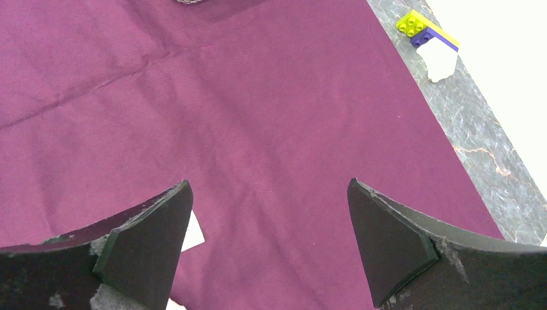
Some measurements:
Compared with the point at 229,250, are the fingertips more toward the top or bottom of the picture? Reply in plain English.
The fingertips are nearer the top of the picture than the point at 229,250.

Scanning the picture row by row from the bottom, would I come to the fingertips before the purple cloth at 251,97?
Yes.

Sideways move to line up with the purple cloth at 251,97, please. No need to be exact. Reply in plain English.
Roughly 0.02 m to the left.

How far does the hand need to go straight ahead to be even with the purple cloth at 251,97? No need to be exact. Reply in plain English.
About 0.17 m along the axis.

